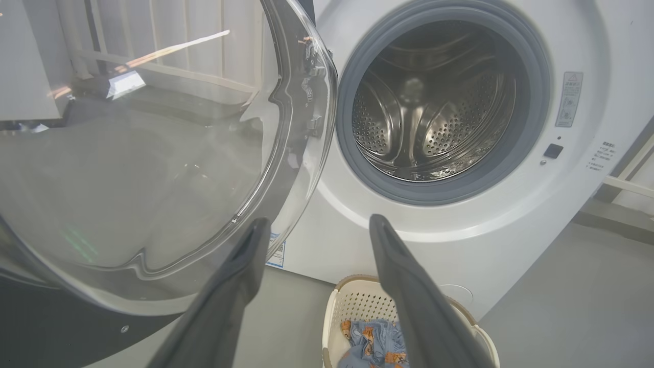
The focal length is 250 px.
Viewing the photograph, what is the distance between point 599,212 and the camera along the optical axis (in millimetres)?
1136

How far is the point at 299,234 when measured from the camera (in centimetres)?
54.3

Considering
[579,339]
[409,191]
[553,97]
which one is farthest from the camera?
[579,339]

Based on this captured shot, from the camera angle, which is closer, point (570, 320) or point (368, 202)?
point (368, 202)

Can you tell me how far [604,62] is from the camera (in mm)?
310

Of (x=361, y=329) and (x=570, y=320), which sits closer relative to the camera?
(x=361, y=329)

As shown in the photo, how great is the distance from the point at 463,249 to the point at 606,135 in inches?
11.12

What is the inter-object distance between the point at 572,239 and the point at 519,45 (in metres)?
1.104

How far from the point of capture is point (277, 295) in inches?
22.78

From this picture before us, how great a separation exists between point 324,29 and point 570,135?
0.400 m

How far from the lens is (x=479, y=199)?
17.63 inches

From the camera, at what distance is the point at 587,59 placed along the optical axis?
1.042 ft

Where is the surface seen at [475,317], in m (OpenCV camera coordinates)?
(0.346, 0.320, 0.567)

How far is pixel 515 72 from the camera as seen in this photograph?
0.363 m

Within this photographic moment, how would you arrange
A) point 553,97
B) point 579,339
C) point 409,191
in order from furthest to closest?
point 579,339 → point 409,191 → point 553,97

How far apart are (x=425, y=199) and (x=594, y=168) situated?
25.5cm

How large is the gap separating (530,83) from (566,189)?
18.8 cm

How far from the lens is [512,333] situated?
0.592m

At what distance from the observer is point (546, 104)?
35.6 centimetres

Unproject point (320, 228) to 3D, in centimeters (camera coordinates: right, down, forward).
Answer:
(-1.1, 10.5, 52.5)

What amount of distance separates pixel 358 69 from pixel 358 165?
0.165m

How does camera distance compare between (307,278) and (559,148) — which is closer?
(559,148)

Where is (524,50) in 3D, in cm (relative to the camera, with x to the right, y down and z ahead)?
(27.0, -17.2, 32.9)
